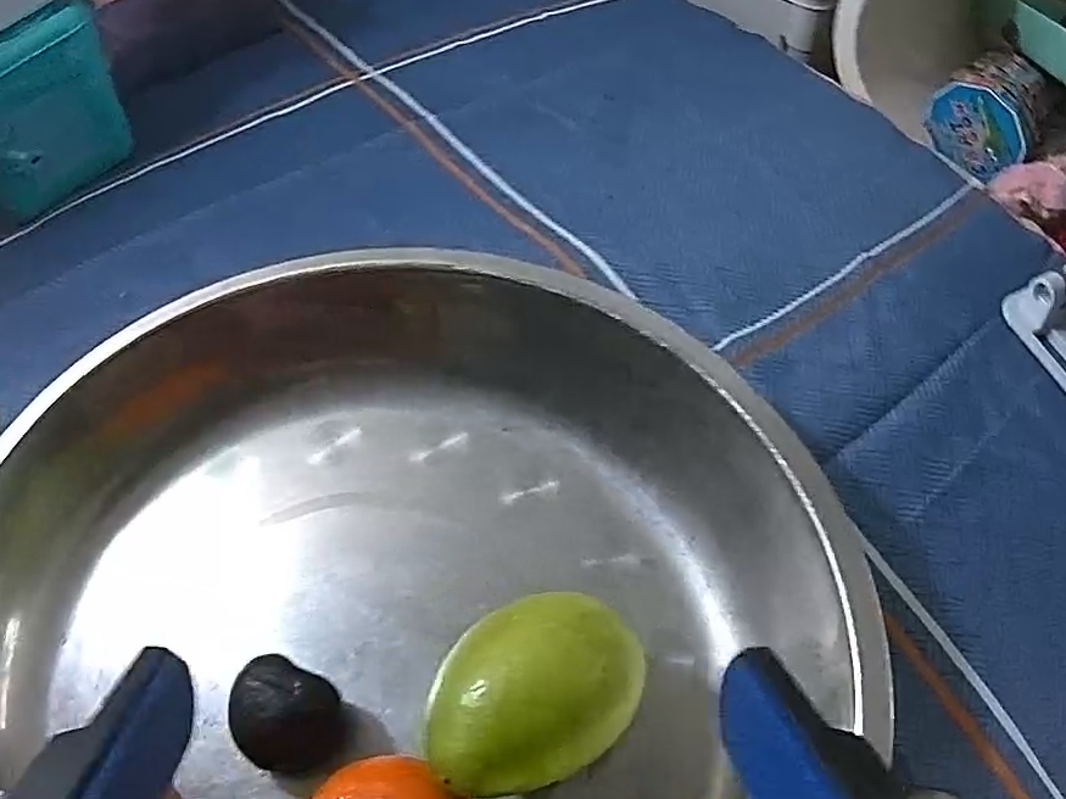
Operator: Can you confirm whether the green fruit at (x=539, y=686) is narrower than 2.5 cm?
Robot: no
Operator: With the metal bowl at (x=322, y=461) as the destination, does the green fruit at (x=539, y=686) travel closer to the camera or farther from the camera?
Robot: farther
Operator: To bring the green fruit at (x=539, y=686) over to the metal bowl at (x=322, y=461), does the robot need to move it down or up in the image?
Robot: up
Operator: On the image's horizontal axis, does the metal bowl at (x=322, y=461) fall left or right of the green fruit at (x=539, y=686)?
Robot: left
